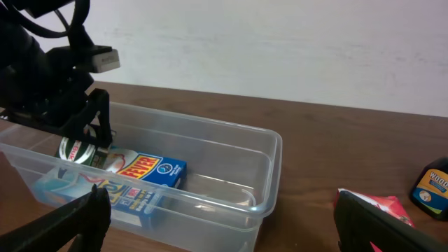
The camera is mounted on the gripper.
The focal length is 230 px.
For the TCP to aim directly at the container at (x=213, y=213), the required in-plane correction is 1 cm left and 8 cm down.
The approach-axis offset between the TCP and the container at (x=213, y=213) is 7 cm.
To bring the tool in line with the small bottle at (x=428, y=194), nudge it right.
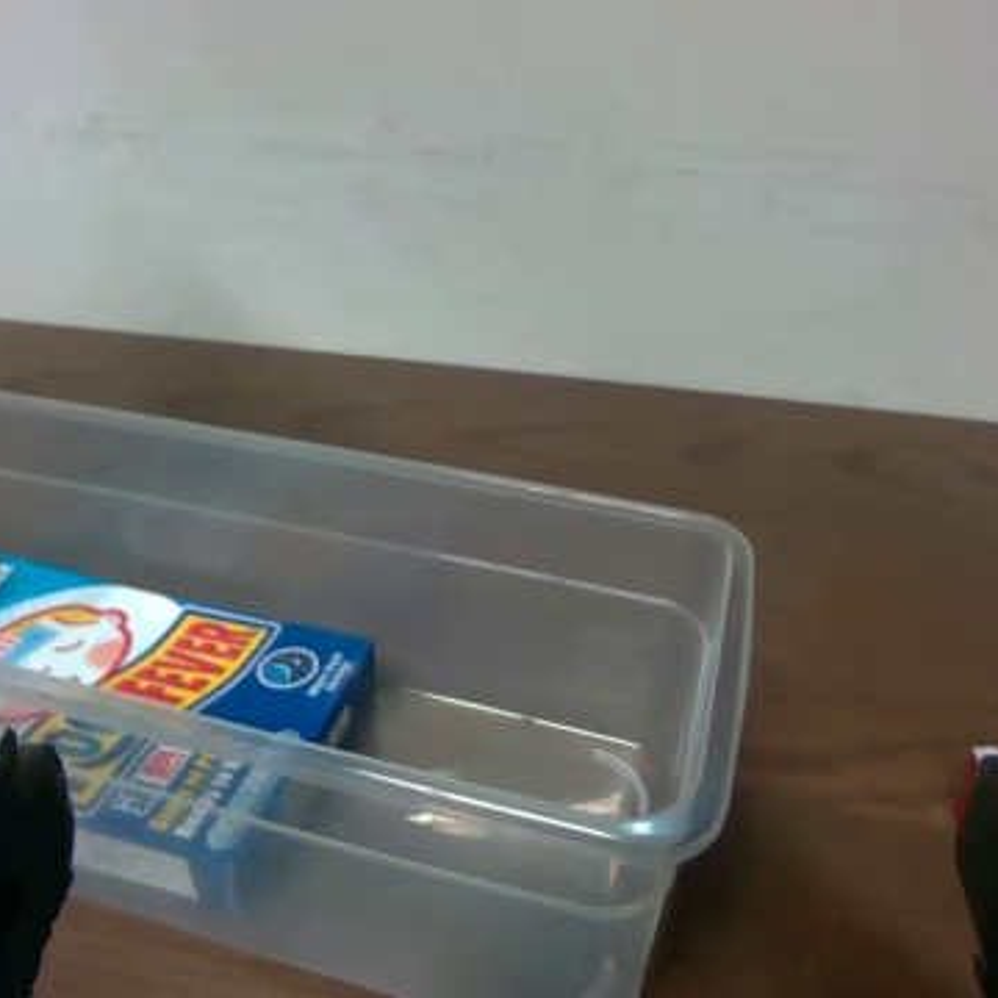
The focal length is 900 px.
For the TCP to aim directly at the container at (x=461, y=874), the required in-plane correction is 1 cm left and 9 cm down.
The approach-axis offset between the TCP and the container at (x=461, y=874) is 8 cm.
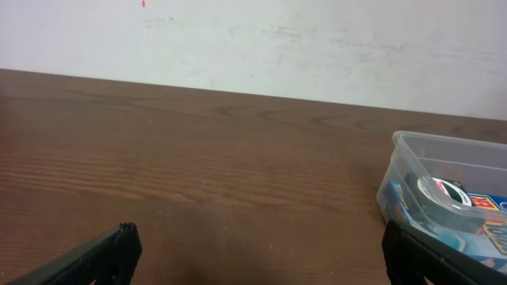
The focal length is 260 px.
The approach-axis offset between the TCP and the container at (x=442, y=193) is 12 cm.
